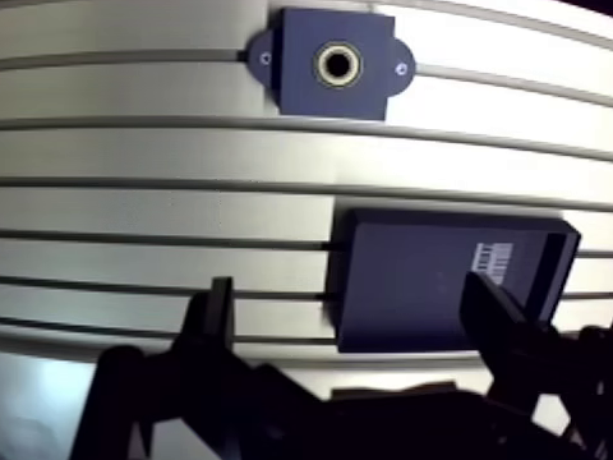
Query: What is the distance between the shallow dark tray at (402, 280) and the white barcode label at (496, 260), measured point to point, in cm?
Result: about 8.8 cm
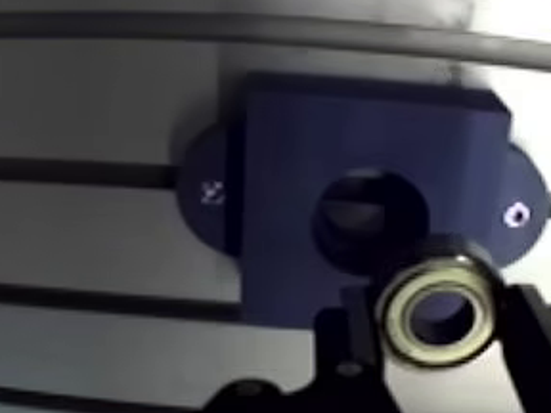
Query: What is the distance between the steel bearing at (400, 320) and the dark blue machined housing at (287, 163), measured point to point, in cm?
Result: about 6.0 cm
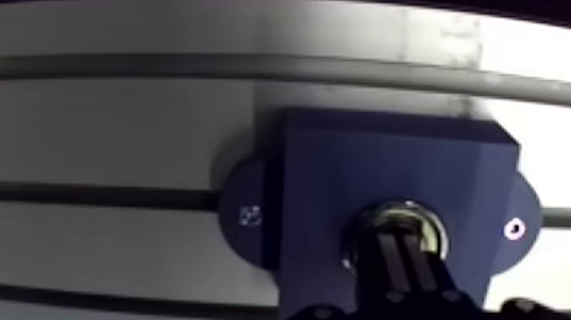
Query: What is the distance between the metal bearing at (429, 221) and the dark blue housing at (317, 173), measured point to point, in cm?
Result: about 3.9 cm
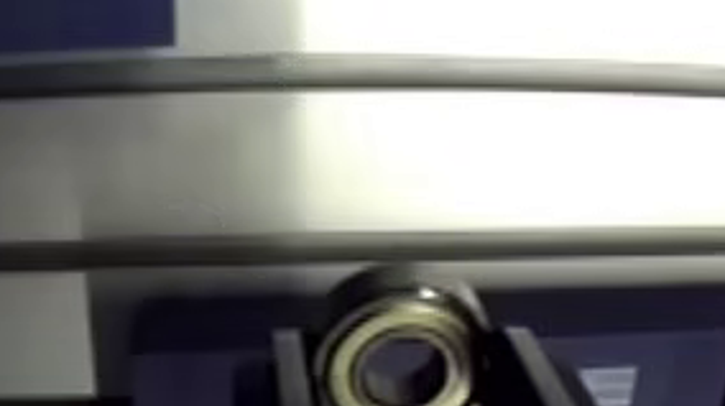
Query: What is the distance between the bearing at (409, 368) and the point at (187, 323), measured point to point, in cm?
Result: about 9.5 cm
